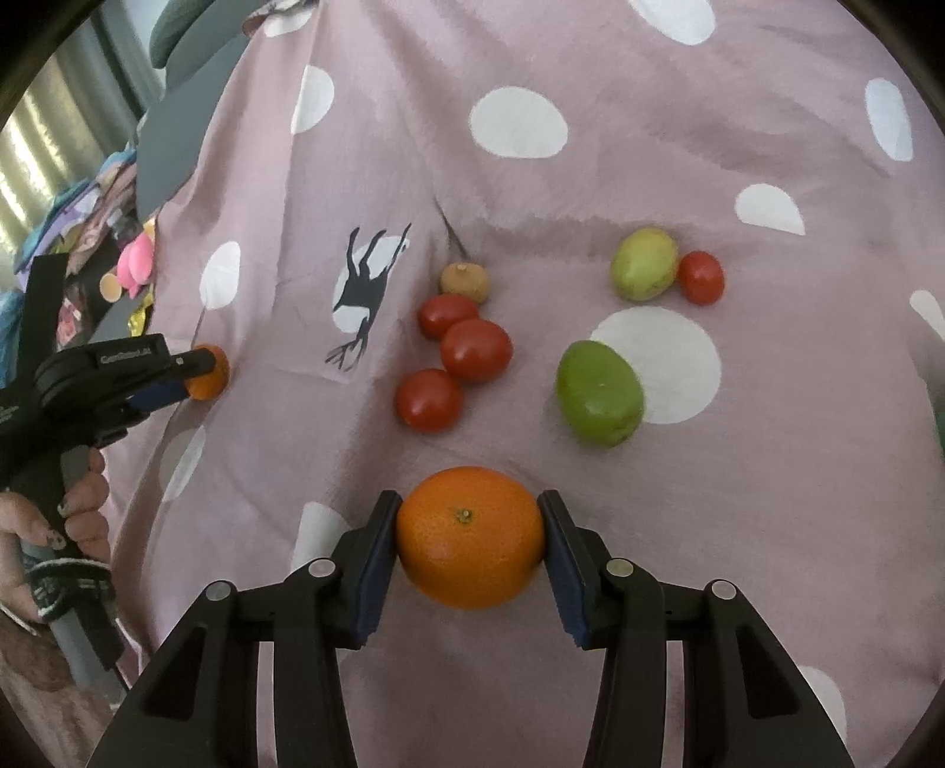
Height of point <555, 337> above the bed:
0.0 cm
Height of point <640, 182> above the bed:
3.3 cm
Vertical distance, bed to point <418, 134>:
7.9 cm
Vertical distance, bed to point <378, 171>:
5.7 cm
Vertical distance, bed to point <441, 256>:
2.3 cm
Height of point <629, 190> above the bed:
3.2 cm
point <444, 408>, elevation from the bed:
1.6 cm
